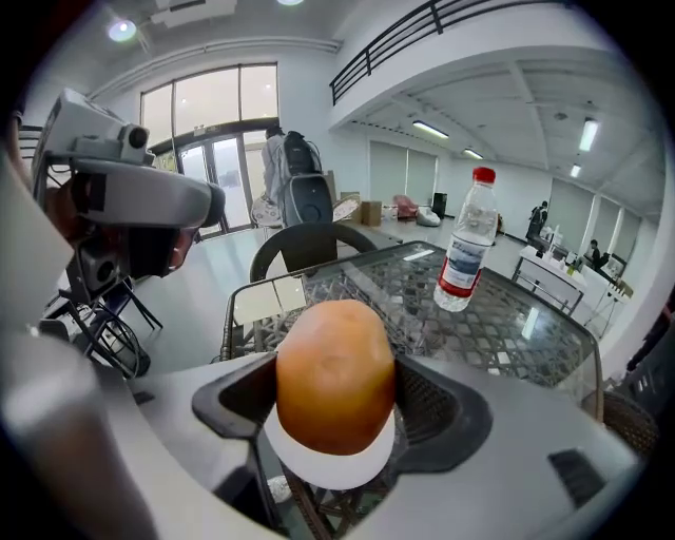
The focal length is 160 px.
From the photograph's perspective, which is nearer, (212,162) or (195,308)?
(195,308)

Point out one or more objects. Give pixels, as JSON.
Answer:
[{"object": "smooth orange-brown rounded bun", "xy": [335, 374]}]

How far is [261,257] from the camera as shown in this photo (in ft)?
1.918

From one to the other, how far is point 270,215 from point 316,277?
187.9 centimetres

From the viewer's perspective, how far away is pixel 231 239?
314.8cm

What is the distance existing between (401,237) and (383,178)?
2.138m

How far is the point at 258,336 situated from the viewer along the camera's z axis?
23.2 centimetres

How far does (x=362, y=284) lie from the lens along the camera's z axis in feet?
1.089

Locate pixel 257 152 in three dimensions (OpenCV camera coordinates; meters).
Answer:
(-1.803, -2.747, 2.822)

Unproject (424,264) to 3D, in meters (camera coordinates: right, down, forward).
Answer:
(0.228, -0.027, 0.390)

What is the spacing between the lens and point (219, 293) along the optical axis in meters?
1.588

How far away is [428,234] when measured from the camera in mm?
3681

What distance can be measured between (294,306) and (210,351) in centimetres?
131.1

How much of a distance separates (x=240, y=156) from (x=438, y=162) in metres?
6.109

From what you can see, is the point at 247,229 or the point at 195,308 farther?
the point at 247,229

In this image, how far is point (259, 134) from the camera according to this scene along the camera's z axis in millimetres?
2631

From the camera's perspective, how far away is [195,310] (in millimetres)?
1341

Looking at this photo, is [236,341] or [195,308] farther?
[195,308]
